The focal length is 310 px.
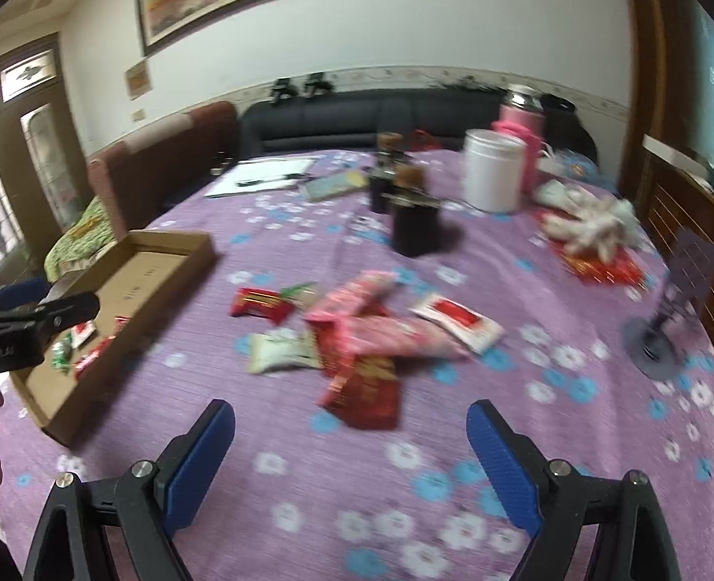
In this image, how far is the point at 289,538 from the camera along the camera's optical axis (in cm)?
13.6

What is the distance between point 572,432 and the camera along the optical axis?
16.5 cm

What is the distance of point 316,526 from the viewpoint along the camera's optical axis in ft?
0.467

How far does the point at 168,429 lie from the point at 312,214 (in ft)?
1.118

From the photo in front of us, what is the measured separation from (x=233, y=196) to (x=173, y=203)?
0.982m

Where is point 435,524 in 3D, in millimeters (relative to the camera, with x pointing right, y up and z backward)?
(46, -133, -137)

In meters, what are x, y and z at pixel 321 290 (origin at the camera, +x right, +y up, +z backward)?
(-0.034, 0.000, -0.302)

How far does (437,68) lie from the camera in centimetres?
126.3

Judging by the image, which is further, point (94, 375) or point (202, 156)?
point (202, 156)

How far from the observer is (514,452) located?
0.073 m

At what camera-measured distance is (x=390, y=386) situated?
0.199 metres

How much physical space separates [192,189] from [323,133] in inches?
27.81

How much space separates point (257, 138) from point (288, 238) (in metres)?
1.420

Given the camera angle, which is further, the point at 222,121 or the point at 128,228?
the point at 222,121

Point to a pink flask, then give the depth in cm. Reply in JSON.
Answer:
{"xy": [520, 126], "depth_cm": 38.8}

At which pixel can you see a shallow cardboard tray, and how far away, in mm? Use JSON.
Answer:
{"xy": [186, 258], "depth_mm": 318}

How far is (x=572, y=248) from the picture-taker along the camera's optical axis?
29.9cm

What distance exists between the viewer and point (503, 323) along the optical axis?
0.252 metres

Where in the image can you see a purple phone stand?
(677,299)

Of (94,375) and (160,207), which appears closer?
(94,375)

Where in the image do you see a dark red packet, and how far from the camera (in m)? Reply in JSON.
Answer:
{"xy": [369, 390], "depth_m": 0.194}
